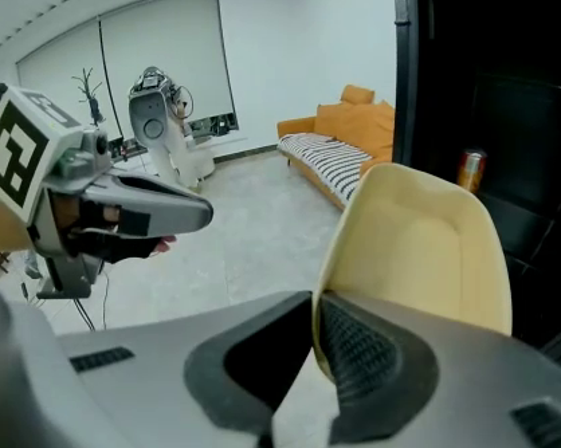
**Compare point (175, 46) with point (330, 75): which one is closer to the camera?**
point (330, 75)

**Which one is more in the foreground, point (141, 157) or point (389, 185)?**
point (389, 185)

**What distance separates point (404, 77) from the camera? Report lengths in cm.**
19 centimetres

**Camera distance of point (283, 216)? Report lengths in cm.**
150 centimetres

